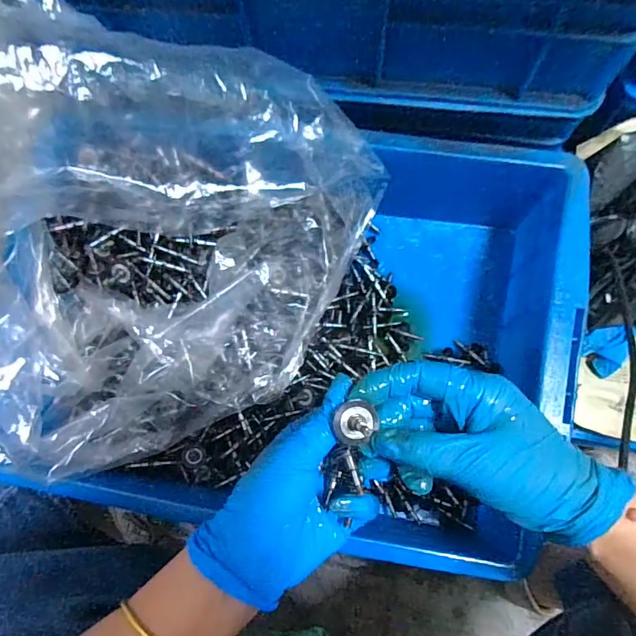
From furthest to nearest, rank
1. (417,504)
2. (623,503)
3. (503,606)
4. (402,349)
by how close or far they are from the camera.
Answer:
(503,606) → (402,349) → (417,504) → (623,503)

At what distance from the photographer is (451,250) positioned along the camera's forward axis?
1.735 feet

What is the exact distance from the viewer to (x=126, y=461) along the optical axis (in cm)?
39.6

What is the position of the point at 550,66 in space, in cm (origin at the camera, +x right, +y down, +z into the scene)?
(18.0, -19.1, 42.6)

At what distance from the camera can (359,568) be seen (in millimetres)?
670

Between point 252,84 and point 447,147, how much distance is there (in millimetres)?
182

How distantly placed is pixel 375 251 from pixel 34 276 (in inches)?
13.43

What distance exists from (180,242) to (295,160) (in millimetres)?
140

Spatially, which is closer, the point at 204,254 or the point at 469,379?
the point at 469,379

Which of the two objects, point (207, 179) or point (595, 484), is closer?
point (595, 484)

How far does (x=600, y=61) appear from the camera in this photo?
0.411 m

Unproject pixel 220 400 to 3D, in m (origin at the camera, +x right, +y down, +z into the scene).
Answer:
(-0.097, 0.082, 0.445)

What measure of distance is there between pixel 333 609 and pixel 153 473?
1.286 feet

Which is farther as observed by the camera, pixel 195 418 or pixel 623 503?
pixel 195 418

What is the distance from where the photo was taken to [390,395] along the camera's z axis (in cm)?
25.6

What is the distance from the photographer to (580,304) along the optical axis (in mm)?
404

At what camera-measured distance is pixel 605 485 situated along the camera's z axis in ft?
0.737

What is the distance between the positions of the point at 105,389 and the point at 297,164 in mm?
266

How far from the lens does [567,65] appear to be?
0.422m

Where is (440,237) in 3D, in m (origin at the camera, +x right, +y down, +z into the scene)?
(0.126, -0.079, 0.531)

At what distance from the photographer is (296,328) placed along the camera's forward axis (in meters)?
0.457

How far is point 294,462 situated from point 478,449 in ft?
0.310

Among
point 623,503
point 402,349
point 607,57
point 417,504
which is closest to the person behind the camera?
point 623,503
